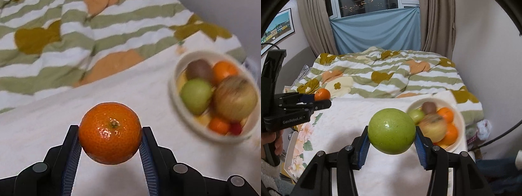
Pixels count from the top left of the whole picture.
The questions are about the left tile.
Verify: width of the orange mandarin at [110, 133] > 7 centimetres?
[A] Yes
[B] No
[B]
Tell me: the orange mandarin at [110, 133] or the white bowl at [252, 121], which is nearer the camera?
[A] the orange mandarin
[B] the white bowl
[A]
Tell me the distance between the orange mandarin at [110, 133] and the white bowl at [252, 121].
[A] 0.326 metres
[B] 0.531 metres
[A]
